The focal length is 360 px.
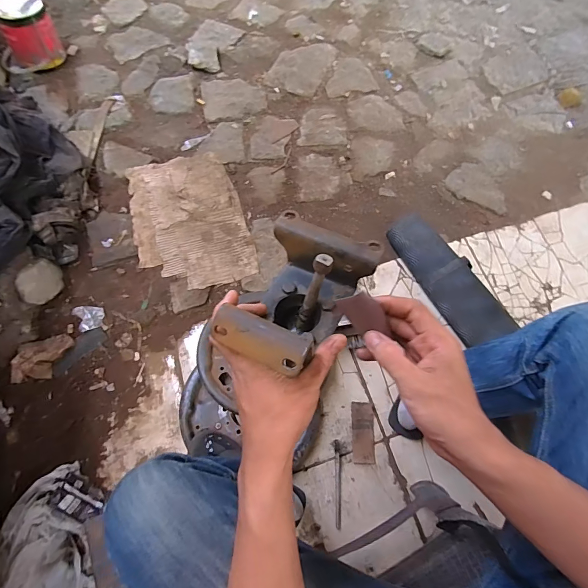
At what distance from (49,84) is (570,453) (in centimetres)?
163.0

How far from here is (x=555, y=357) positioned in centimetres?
45.1

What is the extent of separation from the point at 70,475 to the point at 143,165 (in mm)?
822

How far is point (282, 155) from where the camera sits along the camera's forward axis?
1083mm

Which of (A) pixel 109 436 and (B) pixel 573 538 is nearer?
(B) pixel 573 538

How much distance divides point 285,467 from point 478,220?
0.947 meters

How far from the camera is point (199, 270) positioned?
931 millimetres

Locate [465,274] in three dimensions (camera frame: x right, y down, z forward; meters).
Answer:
(0.415, -0.048, 0.866)

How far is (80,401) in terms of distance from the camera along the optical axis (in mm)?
829

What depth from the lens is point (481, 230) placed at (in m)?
0.997

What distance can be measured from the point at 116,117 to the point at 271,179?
54.1 centimetres

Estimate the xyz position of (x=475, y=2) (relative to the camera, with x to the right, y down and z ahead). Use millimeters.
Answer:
(681, -1091, 1339)

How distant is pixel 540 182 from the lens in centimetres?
105.1

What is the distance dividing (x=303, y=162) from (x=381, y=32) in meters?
0.652

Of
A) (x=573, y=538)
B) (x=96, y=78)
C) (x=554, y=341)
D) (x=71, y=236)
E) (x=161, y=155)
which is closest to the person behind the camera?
(x=573, y=538)

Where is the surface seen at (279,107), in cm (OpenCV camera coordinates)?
(-4.7, -59.9, 115.1)

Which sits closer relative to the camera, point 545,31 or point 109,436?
point 109,436

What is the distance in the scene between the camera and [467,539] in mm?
488

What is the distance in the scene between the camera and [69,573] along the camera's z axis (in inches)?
27.14

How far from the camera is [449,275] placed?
0.868m

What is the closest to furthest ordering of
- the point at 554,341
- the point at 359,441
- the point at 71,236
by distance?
the point at 554,341 → the point at 359,441 → the point at 71,236

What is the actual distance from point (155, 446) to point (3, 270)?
1.672 feet

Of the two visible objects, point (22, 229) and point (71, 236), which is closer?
point (22, 229)
